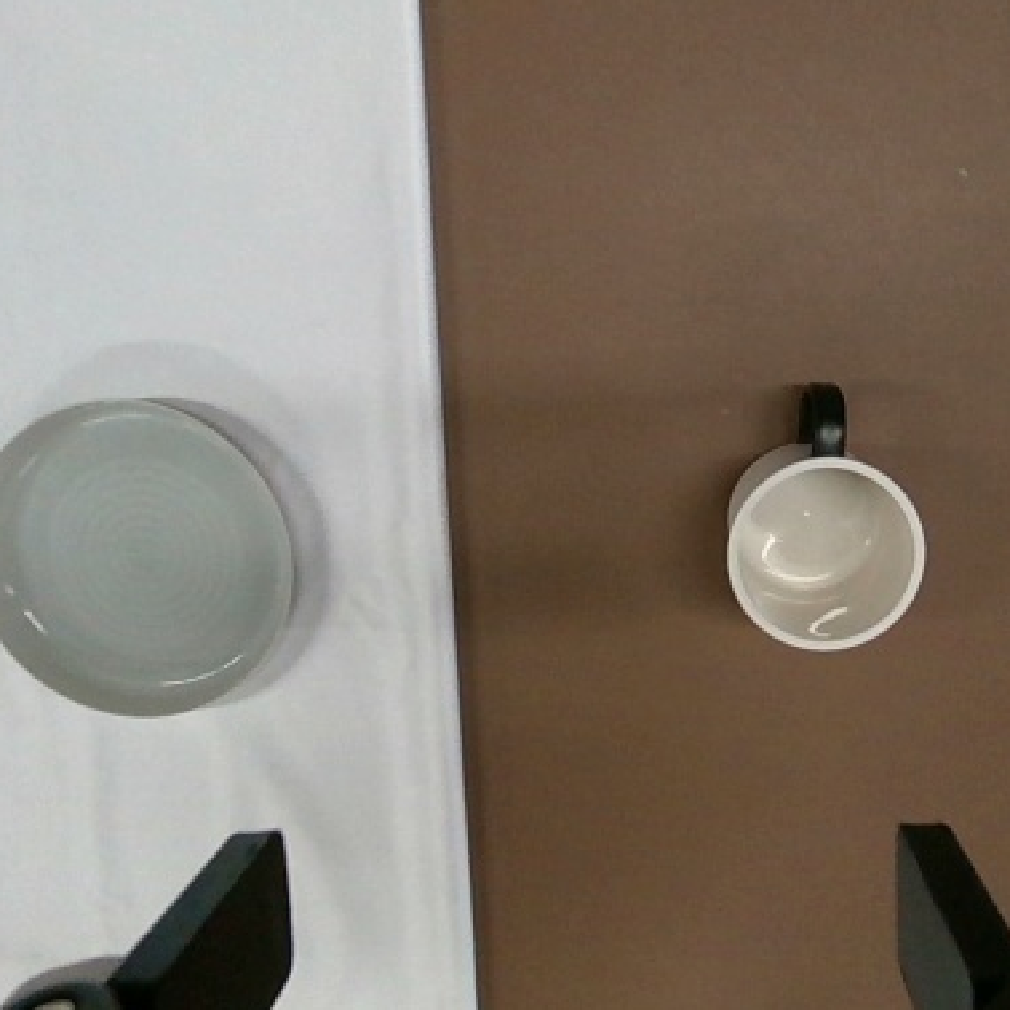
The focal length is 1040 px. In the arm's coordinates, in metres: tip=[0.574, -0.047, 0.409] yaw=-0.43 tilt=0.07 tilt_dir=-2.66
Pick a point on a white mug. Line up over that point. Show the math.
White mug: at (824, 533)
Spot straight below the gripper: (664, 451)
Error right in the image ~ 0.088 m
Error up in the image ~ -0.045 m
Image right, in the arm's axes = (cos(yaw), sin(yaw)) = (cos(-0.43), sin(-0.43)) = (0.909, -0.417)
Image up, in the arm's axes = (-sin(yaw), cos(yaw)) = (0.417, 0.909)
Move = error right * image right + error up * image up = 0.088 * (0.909, -0.417) + (-0.045) * (0.417, 0.909) = (0.061, -0.078) m
New position = tip + move = (0.574, -0.047) + (0.061, -0.078) = (0.635, -0.125) m
Distance to move = sqrt(0.061**2 + (-0.078)**2) = 0.099 m
Lined up already (within 0.02 m)? 0.099 >= 0.02, so no
